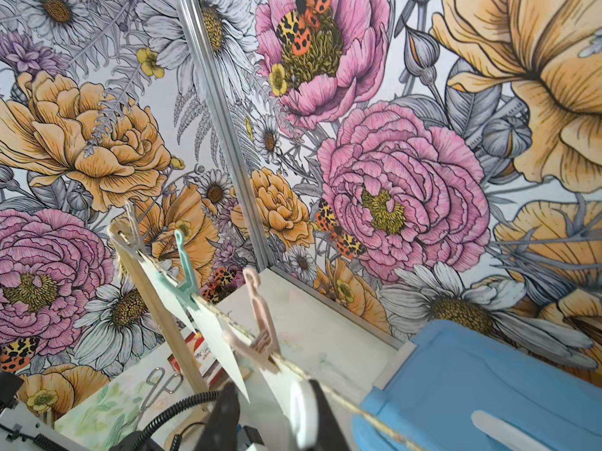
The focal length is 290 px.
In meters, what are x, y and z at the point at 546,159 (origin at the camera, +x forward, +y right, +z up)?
(0.376, 0.284, 0.072)

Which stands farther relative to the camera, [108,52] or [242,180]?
[242,180]

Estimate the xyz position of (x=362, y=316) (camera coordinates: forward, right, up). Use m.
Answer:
(0.795, 0.156, -0.227)

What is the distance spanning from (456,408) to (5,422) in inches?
21.18

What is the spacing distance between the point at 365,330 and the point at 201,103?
27.70 inches

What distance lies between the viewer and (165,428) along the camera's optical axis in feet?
1.946

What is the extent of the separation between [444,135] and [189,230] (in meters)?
0.677

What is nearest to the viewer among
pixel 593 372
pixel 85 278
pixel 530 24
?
pixel 530 24

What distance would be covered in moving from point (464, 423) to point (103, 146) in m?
0.820

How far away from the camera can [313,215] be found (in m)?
0.762

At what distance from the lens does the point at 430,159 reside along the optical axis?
1.562 ft

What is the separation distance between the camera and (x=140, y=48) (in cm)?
65.1

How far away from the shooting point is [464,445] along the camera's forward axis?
35.8cm

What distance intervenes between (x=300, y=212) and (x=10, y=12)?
2.335 feet

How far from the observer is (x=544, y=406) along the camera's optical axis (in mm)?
380

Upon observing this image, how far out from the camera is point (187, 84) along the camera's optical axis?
74.0cm

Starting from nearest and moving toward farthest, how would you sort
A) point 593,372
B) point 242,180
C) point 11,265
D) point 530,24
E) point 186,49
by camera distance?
point 530,24 → point 593,372 → point 11,265 → point 186,49 → point 242,180

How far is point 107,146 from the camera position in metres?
0.644

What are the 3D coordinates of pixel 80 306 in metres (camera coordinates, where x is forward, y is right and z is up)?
(0.674, -0.563, -0.193)

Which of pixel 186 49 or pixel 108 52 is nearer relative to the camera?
pixel 108 52

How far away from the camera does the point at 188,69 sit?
73.4cm

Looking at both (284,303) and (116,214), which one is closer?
(116,214)

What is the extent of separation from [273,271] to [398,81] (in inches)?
26.98
